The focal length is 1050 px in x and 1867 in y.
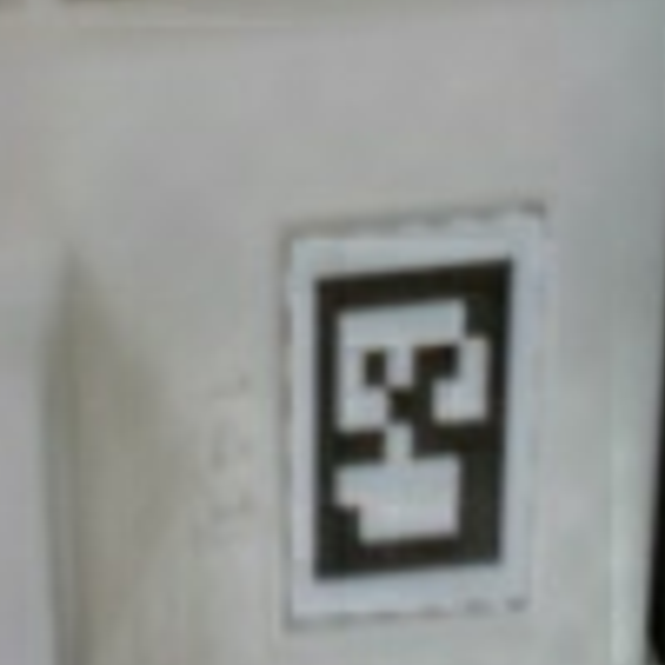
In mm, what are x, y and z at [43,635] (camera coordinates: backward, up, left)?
(-90, -15, 25)

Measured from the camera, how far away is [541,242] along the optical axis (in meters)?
0.105

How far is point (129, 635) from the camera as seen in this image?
0.110 meters

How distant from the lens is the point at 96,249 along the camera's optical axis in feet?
0.330

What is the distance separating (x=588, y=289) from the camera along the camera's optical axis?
10.6 centimetres

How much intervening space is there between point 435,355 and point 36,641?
0.042 meters

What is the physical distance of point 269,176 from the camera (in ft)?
0.330

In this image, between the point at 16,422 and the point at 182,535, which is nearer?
the point at 16,422

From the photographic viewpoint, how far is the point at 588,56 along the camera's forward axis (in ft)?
0.331

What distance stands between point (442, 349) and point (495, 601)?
1.8cm

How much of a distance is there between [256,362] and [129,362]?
0.041 feet

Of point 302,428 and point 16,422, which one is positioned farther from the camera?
point 302,428

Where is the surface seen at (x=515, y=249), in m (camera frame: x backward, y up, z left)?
(-0.105, 0.005, -0.018)

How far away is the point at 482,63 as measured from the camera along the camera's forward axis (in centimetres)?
10.0

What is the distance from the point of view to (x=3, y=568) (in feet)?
0.289

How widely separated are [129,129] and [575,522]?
5.1cm

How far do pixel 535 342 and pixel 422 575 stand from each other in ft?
0.059

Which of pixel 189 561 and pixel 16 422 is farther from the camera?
pixel 189 561

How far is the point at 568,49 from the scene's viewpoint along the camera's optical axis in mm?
101

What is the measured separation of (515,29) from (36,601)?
0.053 m

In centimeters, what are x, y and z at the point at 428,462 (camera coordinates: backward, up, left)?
(-10.9, -0.7, -1.0)
